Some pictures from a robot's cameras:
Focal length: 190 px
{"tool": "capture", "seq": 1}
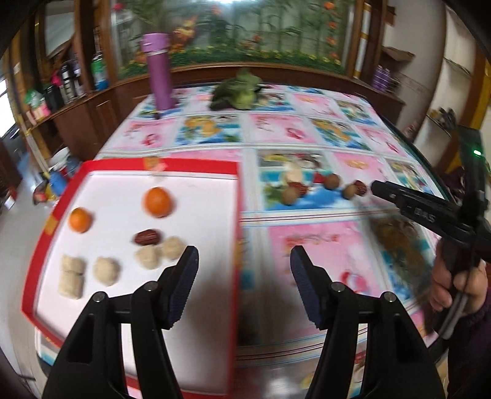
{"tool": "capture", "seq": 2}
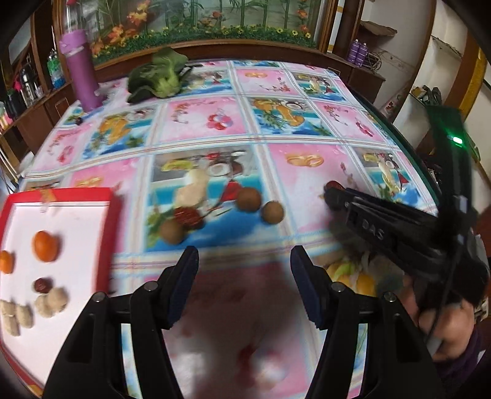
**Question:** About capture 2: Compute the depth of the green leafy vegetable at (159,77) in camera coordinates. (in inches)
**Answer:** It's roughly 10.1 inches from the lens.

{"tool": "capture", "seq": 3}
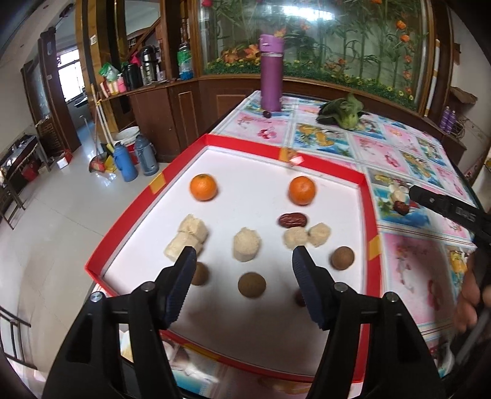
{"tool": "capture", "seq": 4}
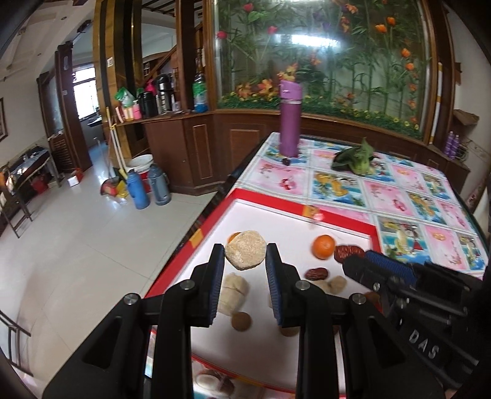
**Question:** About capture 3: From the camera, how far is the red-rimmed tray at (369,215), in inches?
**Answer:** 7.5 inches from the camera.

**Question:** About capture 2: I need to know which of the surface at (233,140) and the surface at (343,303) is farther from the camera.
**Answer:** The surface at (233,140) is the more distant one.

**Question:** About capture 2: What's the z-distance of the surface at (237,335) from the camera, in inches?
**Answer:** I'd say 4.7 inches.

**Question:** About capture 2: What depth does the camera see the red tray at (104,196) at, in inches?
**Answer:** Its depth is about 6.1 inches.

